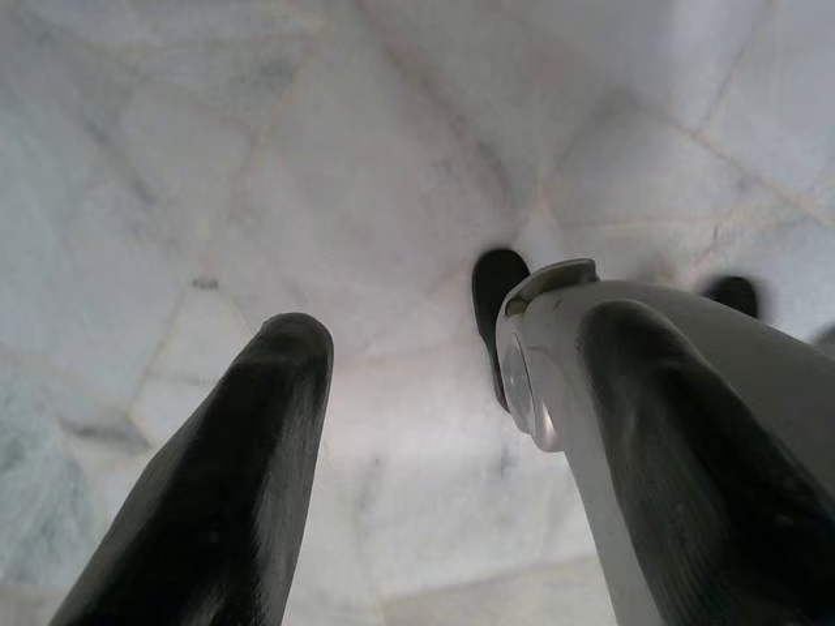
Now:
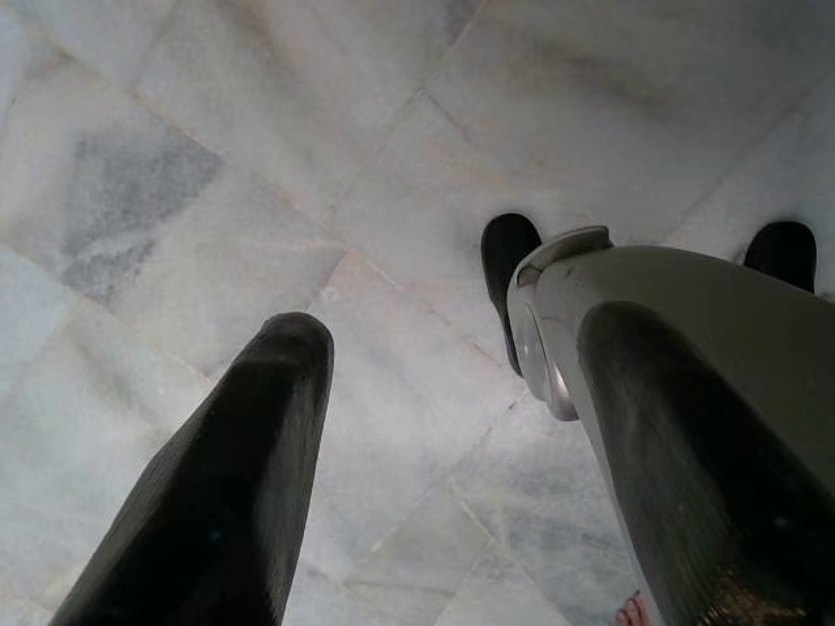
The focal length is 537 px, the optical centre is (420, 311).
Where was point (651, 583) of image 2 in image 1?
on the gripper
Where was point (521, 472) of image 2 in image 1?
hidden
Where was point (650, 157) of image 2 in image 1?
out of view
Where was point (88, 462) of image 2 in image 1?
hidden
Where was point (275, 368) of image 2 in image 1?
on the gripper
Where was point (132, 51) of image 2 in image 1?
out of view
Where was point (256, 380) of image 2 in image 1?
on the gripper
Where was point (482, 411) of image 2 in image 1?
hidden
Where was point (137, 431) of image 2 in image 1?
hidden
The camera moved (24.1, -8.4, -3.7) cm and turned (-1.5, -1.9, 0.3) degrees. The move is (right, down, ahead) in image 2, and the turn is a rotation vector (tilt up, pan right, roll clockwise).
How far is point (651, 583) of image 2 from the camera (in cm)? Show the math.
In image 1: it moves with the camera, so can't triangulate
Depth ~ 7.7 cm
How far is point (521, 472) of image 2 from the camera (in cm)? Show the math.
In image 1: hidden, so can't triangulate
Depth ~ 64.7 cm
